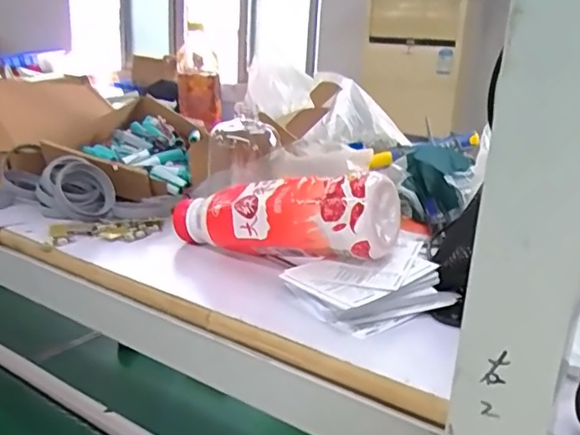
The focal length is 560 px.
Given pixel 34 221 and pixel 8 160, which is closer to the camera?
pixel 34 221

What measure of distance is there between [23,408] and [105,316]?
0.852 meters

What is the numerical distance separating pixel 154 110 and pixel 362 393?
52.3 centimetres

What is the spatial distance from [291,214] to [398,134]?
19.20 inches

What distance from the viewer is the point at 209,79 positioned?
1031mm

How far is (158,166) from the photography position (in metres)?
0.619

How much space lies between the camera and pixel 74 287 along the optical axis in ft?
1.507

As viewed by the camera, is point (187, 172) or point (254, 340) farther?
point (187, 172)

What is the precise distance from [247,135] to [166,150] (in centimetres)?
18.9

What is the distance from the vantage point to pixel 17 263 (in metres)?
0.505

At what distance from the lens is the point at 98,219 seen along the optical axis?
0.542 m

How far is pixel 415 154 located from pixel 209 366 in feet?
1.273

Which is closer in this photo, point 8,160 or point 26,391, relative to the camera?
point 8,160

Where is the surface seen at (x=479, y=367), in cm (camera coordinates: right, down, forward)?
(7.9, 6.3, 23.4)

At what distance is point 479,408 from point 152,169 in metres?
0.452

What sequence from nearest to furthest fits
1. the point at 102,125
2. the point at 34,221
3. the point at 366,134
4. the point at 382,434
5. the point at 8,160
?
the point at 382,434 < the point at 34,221 < the point at 8,160 < the point at 102,125 < the point at 366,134

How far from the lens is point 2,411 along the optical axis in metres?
1.157

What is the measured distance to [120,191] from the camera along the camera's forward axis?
1.986 feet

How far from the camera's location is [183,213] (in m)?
0.503

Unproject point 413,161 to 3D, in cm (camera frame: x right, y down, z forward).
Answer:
(14.8, -6.8, 67.2)

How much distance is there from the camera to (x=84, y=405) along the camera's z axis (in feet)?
3.604

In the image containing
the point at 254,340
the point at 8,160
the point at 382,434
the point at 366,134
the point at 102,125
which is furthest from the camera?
the point at 366,134

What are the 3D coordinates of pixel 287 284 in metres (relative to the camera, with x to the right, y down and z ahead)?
(-0.002, 0.051, 0.429)
